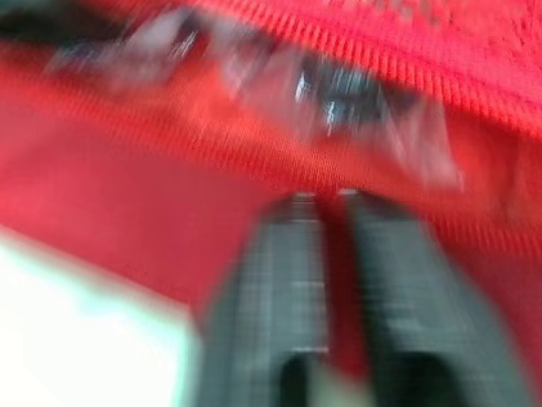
### What's the distance to point (x=205, y=329) from the camera position, in centimeters?
6.2

### Tell me the distance from the viewpoint to point (x=431, y=251). I need it in centimeters.
7.1

### please estimate depth for point (x=88, y=398)
I need it in centimeters.
10.2

### Now find how far point (x=88, y=398) is from point (x=431, y=251). I need it in centimeters.
7.5

### is point (x=1, y=188) closer than 20cm to the camera
Reply YES or NO.
YES

